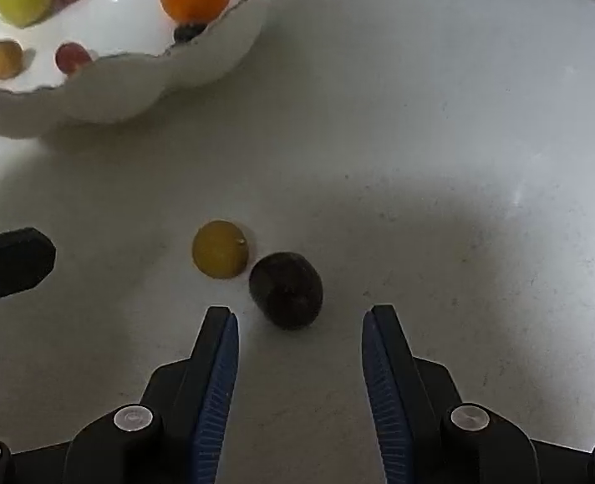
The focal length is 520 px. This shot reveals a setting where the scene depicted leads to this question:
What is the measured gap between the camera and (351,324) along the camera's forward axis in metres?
0.193

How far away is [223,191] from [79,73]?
0.084 metres

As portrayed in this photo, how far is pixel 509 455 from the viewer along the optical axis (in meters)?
0.071

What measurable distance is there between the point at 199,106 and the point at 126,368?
0.472 ft

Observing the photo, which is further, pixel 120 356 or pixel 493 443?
pixel 120 356

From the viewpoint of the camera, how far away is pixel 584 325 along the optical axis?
0.616 feet

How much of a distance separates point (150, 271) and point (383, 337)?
4.96 inches

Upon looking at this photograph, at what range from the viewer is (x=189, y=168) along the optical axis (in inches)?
9.38

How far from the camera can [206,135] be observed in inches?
9.86

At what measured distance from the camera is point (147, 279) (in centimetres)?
20.4

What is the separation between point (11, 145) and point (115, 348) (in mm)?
142

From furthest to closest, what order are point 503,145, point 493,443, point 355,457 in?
point 503,145, point 355,457, point 493,443

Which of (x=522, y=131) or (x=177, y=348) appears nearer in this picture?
(x=177, y=348)

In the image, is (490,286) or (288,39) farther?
(288,39)

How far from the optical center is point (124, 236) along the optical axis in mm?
216

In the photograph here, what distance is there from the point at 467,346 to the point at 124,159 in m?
0.178

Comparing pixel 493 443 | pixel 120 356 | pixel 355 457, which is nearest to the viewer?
pixel 493 443

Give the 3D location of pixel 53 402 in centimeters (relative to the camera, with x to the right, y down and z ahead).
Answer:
(-9.1, 6.3, 17.3)

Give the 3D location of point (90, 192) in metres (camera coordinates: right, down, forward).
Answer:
(-0.098, -0.022, 0.230)

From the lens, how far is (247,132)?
25.1cm

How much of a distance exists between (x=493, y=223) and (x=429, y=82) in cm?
9.9

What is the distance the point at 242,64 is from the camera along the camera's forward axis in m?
0.283

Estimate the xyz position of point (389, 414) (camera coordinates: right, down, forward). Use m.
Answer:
(0.017, 0.032, 0.092)
